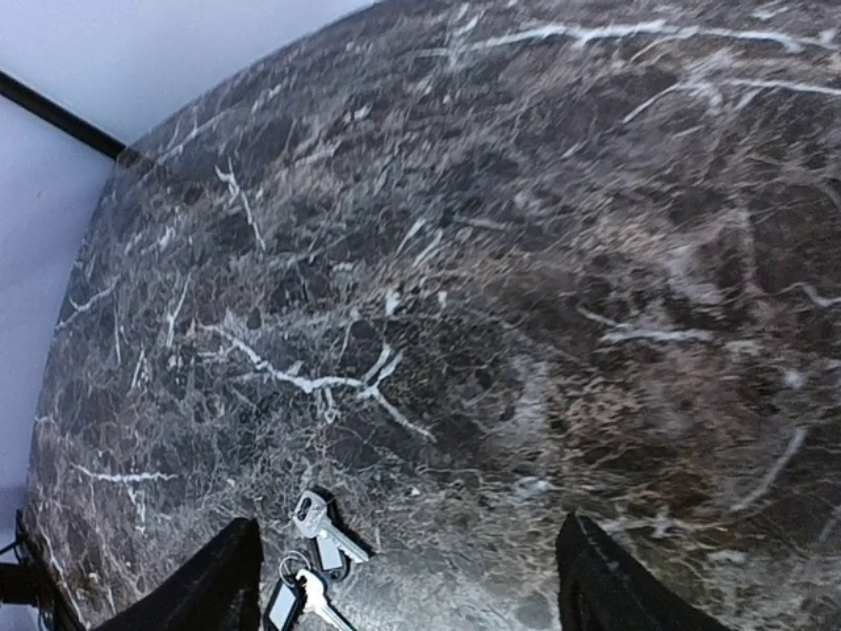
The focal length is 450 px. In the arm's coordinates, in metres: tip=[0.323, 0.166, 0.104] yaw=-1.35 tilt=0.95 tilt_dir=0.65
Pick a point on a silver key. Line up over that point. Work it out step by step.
Silver key: at (310, 518)
Going straight down, the gripper lands at: (527, 515)
Error right in the picture ≈ -0.116 m
Error up in the picture ≈ -0.005 m
Picture right, in the arm's axes = (cos(yaw), sin(yaw)) = (cos(-1.35), sin(-1.35)) = (0.219, -0.976)
Picture up, in the arm's axes = (-sin(yaw), cos(yaw)) = (0.976, 0.219)
Move = error right × picture right + error up × picture up = -0.116 × (0.219, -0.976) + (-0.005) × (0.976, 0.219) = (-0.030, 0.112) m
Goal = tip + move = (0.323, 0.166) + (-0.030, 0.112) = (0.293, 0.278) m
Distance to move = √((-0.030)² + 0.112²) = 0.116 m
Already lined up (within 0.02 m)? 0.116 ≥ 0.02, so no
